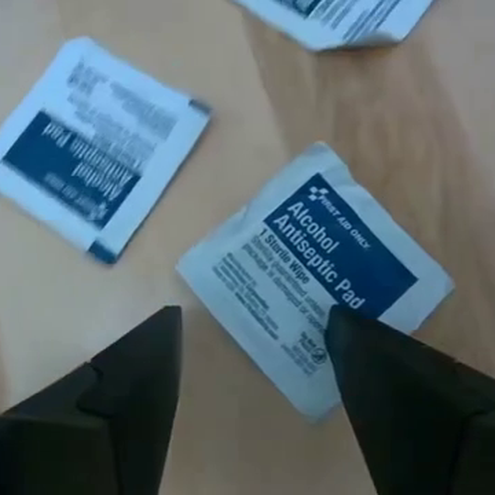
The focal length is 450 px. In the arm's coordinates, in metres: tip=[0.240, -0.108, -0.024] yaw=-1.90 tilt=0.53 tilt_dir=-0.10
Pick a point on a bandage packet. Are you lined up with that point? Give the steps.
Bandage packet: pixel (312, 252)
Going straight down, the gripper lands at: (259, 329)
Offset right in the image ≈ 0.013 m
Offset up in the image ≈ 0.016 m
Image right, in the arm's axes = (cos(yaw), sin(yaw)) = (cos(-1.90), sin(-1.90)) = (-0.323, -0.946)
Image up, in the arm's axes = (-sin(yaw), cos(yaw)) = (0.946, -0.323)
Move = offset right × image right + offset up × image up = 0.013 × (-0.323, -0.946) + 0.016 × (0.946, -0.323) = (0.011, -0.017) m
Goal = tip + move = (0.240, -0.108) + (0.011, -0.017) = (0.251, -0.125) m
Distance to move = √(0.011² + (-0.017)²) = 0.02025 m
Lined up (within 0.02 m)? 0.02025 ≥ 0.02, so no
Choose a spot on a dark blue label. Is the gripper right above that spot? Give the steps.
Dark blue label: pixel (52, 156)
Going straight down, the gripper lands at: (259, 329)
Offset right in the image ≈ -0.047 m
Offset up in the image ≈ 0.040 m
Image right, in the arm's axes = (cos(yaw), sin(yaw)) = (cos(-1.90), sin(-1.90)) = (-0.323, -0.946)
Image up, in the arm's axes = (-sin(yaw), cos(yaw)) = (0.946, -0.323)
Move = offset right × image right + offset up × image up = -0.047 × (-0.323, -0.946) + 0.040 × (0.946, -0.323) = (0.053, 0.032) m
Goal = tip + move = (0.240, -0.108) + (0.053, 0.032) = (0.293, -0.076) m
Distance to move = √(0.053² + 0.032²) = 0.062 m
Lined up (within 0.02 m)? 0.062 ≥ 0.02, so no
